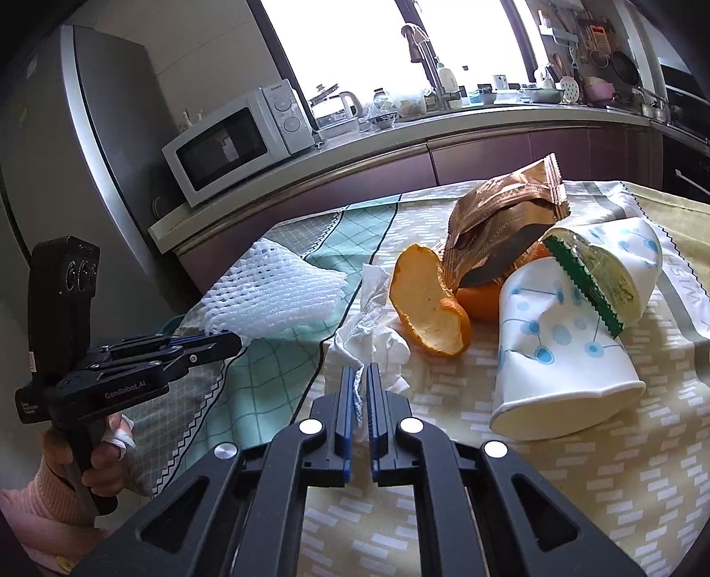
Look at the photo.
Q1. Point <128, 335> nearer to the lens than point <420, 211>? Return a boolean.
A1. False

Q2. Checking: how far is point <464, 375> from my camera right now (centimeters)? Digits only.
A2. 14.4

Q3. Given point <264, 416> and point <316, 193>, return the one farther from the camera.
A3. point <316, 193>

Q4. Need depth of point <303, 351> from the camera. [centimeters] Digits only.
A4. 19.8

Q5. Estimate, in the real 3D scene, the distance from point <214, 213> to point <316, 193>. [centimeters] Digits only.
A5. 26.2

Q6. Kindly provide the distance between point <264, 416> and point <303, 351>. [centimeters] Digits only.
A6. 5.7

Q7. For this image, determine the depth of point <214, 213>. [centimeters] Digits only.
A7. 58.8

